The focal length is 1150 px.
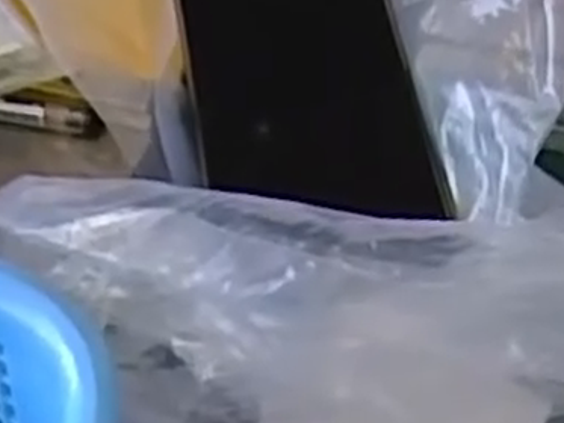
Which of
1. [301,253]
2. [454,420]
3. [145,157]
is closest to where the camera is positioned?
[301,253]

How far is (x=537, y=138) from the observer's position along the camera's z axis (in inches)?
14.14

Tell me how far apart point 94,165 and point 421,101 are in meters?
0.113

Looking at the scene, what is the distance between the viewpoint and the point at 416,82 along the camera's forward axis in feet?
1.299

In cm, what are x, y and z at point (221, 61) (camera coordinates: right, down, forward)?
(-2.1, -5.2, 39.5)

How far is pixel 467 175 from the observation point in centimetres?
37.1

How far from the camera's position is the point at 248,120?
1.255ft

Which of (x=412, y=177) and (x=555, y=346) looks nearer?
(x=555, y=346)

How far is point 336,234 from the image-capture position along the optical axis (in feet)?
0.867

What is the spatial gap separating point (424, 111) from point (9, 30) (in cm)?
14.4

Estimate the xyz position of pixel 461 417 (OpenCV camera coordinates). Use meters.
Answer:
(0.046, 0.052, 0.291)

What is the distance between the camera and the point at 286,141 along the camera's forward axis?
378mm

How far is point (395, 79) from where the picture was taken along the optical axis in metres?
0.398

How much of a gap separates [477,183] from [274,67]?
8.1 cm

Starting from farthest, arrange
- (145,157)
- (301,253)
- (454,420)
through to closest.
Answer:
(145,157) > (454,420) > (301,253)

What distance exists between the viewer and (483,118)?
1.202 ft

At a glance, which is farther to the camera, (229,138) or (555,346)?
(229,138)

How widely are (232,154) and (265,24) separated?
54 mm

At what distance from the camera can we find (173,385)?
31.0 cm

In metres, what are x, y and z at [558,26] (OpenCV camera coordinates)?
(0.087, -0.058, 0.358)

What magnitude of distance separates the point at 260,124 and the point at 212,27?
0.152ft

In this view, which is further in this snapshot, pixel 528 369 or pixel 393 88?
pixel 393 88

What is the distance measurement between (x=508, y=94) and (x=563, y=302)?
9.9 cm
